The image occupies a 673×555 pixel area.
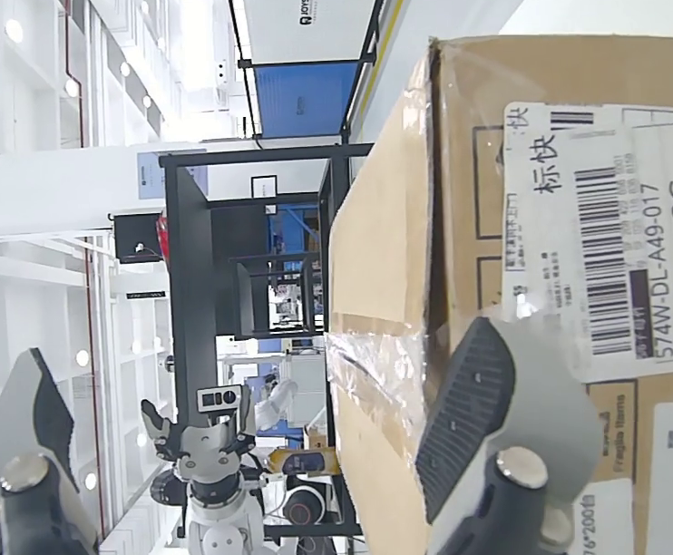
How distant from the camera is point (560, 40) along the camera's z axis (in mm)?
137

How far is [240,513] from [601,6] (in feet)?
1.928

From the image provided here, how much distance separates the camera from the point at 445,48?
133 millimetres

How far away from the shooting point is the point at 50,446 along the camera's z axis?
0.083 m

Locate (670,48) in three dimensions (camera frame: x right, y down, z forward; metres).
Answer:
(0.102, -0.070, 0.140)

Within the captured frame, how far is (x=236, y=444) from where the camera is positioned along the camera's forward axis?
0.472 meters

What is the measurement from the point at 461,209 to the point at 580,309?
0.046 metres

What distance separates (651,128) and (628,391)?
0.079 m

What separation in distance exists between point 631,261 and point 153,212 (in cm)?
442.5

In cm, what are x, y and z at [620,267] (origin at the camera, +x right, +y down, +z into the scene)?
(8.4, -0.3, 13.7)

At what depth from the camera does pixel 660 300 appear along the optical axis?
0.138 meters

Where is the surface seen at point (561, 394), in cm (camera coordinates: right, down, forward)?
(4.0, 2.1, 8.2)

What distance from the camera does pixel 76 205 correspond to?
3.991 metres

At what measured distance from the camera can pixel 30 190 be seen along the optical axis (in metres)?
3.945

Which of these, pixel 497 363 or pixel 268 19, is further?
pixel 268 19

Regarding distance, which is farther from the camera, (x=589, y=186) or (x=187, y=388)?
(x=187, y=388)

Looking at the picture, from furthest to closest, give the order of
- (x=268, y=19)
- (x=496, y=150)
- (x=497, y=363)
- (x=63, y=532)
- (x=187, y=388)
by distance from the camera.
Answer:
(x=268, y=19) → (x=187, y=388) → (x=496, y=150) → (x=497, y=363) → (x=63, y=532)

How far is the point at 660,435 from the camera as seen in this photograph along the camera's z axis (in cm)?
13.8

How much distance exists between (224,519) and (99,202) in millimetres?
4222

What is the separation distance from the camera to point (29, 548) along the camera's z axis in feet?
0.191

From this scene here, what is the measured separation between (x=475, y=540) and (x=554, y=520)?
20 millimetres

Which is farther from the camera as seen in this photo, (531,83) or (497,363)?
(531,83)

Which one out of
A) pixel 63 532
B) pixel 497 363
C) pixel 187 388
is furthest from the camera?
pixel 187 388
